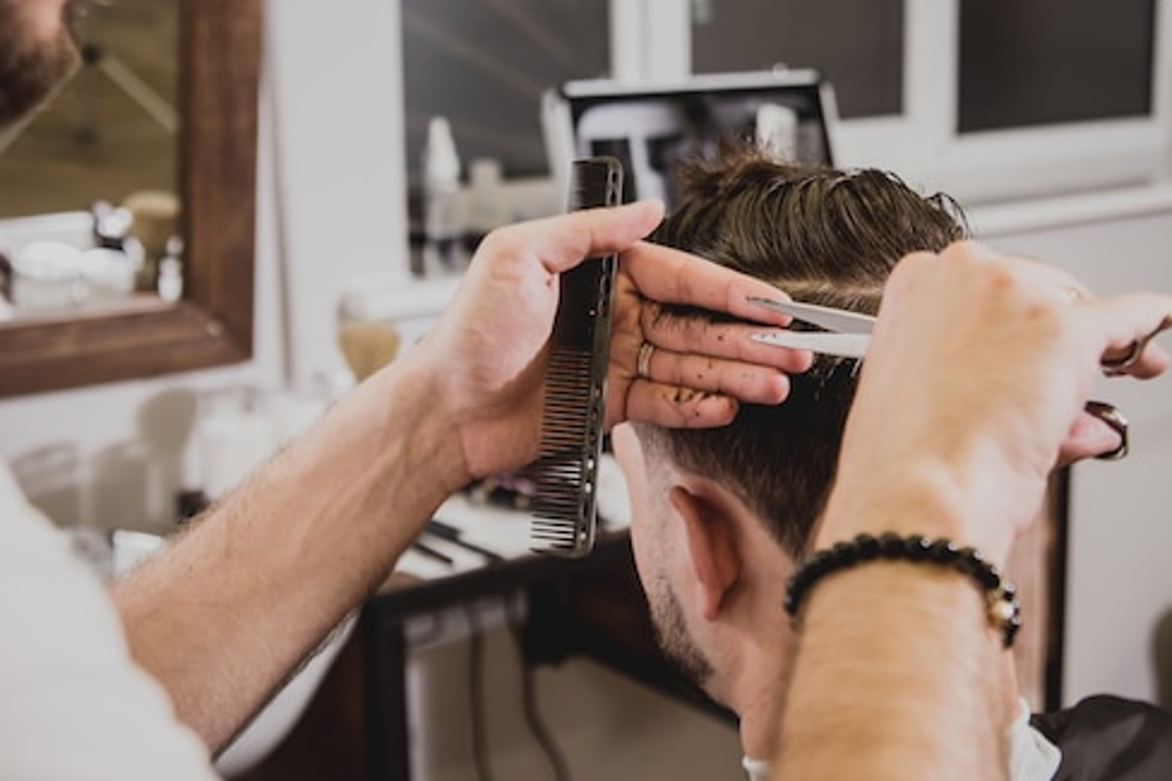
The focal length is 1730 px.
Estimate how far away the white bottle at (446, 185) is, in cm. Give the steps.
Endpoints: (442, 116), (444, 274)
Real span ≈ 23.5 cm
Apparent span = √((444 − 442)² + (274 − 116)²) = 158 px
Distance from the camera = focal length × real span / apparent span = 1730 × 23.5 / 158 = 257.3 cm
